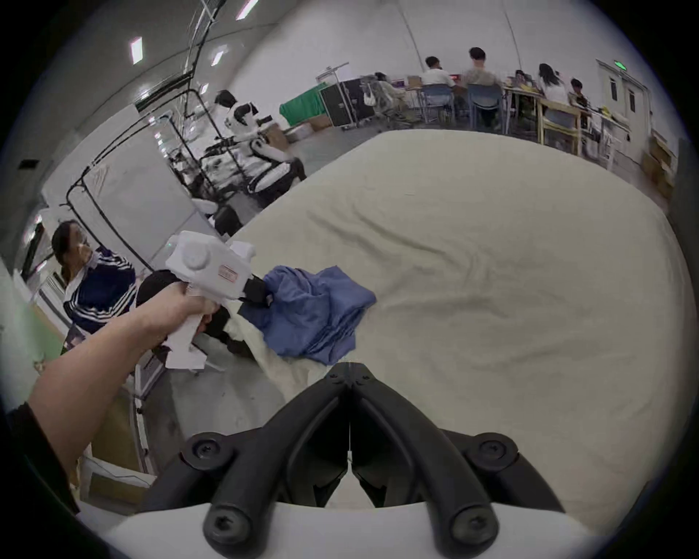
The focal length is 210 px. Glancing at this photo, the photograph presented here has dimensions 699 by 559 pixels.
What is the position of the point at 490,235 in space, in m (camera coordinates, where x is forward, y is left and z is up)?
(0.393, -0.321, 0.101)

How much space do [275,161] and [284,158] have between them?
0.387 ft

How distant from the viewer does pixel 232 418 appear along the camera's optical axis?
1006mm

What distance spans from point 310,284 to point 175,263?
10.01 inches

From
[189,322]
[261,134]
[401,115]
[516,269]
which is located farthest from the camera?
[401,115]

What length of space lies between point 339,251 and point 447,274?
26.6cm

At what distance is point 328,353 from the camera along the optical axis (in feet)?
1.136

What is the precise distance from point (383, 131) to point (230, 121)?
9.262 feet

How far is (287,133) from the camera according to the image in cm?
581.0

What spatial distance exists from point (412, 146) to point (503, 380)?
107.0cm

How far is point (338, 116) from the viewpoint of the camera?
405.5 centimetres

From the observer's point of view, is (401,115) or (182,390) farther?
(401,115)

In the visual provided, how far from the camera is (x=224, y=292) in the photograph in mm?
271

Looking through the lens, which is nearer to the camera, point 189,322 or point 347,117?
point 189,322

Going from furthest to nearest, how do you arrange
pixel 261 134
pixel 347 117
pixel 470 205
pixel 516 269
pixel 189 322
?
pixel 347 117 → pixel 261 134 → pixel 470 205 → pixel 516 269 → pixel 189 322

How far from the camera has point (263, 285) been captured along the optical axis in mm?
375

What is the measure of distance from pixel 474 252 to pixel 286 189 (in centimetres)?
229.1

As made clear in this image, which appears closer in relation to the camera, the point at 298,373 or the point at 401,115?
the point at 298,373

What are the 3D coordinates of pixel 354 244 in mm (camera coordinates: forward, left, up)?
(512, -13, 89)

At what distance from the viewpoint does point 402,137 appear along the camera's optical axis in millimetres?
1044

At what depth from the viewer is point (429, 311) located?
34.0 centimetres

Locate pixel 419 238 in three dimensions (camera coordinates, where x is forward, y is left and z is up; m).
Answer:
(0.454, -0.162, 0.095)

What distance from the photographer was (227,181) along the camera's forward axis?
10.590 feet
